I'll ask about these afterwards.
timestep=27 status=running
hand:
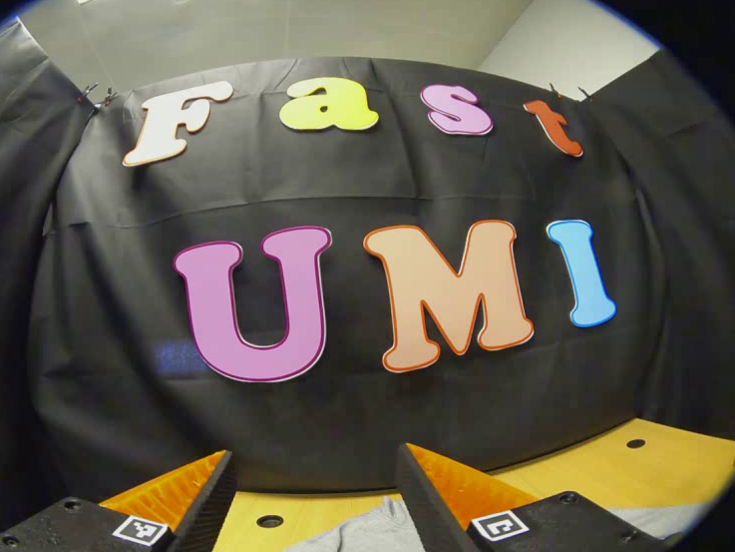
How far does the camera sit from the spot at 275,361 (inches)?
21.1 inches

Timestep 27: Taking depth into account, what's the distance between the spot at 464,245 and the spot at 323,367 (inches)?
15.9 inches

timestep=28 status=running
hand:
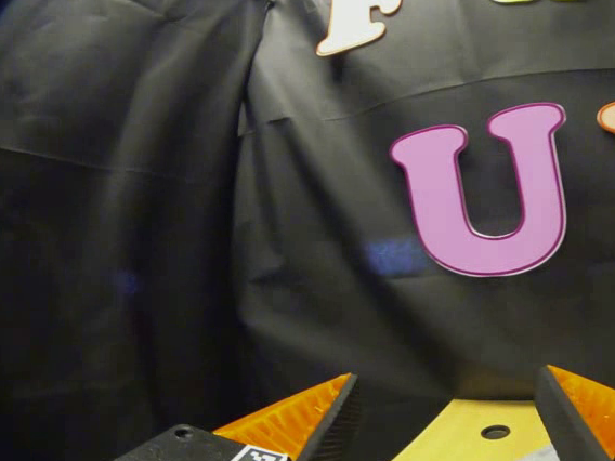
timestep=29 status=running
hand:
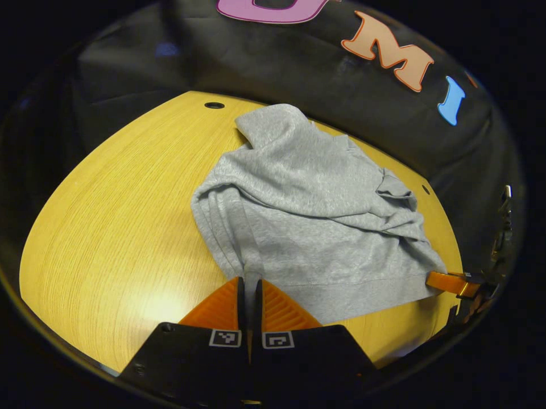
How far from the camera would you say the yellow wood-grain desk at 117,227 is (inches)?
5.8 inches

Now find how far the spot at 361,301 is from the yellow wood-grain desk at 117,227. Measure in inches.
11.9 inches

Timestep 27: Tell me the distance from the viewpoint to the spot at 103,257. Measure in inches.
21.0 inches

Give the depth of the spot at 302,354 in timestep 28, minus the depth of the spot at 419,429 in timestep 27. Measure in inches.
5.6 inches

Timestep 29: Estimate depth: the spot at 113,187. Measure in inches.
6.6 inches

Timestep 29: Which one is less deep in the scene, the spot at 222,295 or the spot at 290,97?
the spot at 222,295

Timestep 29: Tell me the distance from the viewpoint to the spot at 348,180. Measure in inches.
11.9 inches

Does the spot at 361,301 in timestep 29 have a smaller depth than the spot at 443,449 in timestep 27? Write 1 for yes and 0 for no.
1

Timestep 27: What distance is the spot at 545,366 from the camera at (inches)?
23.6 inches

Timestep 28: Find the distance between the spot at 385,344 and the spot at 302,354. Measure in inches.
7.3 inches

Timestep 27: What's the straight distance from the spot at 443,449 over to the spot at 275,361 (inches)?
16.2 inches

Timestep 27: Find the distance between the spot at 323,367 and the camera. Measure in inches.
21.8 inches

